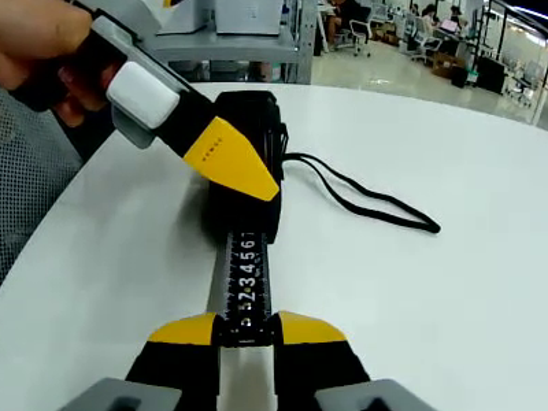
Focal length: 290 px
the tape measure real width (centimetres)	2.0
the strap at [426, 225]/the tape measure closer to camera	tape measure
